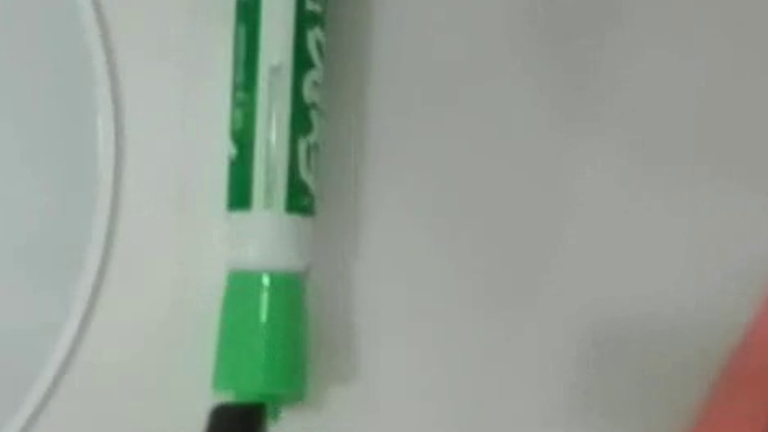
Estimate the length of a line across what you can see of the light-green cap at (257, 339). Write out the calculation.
Physical span ≈ 1.6 cm
Opposite edges: (218, 339), (307, 339)
Apparent span = 307 - 218 = 89 px
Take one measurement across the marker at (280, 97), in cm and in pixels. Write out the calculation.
Physical span ≈ 1.7 cm
Opposite edges: (230, 95), (324, 100)
Apparent span = √((324 - 230)² + (100 - 95)²) = 94 px
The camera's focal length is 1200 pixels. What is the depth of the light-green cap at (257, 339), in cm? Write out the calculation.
Depth = focal length × physical span / apparent span = 1200 × 1.6 / 89 = 21.6 cm
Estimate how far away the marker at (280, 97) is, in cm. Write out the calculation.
Depth = focal length × physical span / apparent span = 1200 × 1.7 / 94 = 21.7 cm
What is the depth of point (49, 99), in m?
0.23
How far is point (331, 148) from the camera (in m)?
0.24
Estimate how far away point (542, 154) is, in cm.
24.1
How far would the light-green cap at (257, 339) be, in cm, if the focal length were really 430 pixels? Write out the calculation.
Depth = focal length × physical span / apparent span = 430 × 1.6 / 89 = 7.7 cm
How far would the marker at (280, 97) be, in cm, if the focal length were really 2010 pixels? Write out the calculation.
Depth = focal length × physical span / apparent span = 2010 × 1.7 / 94 = 36.4 cm
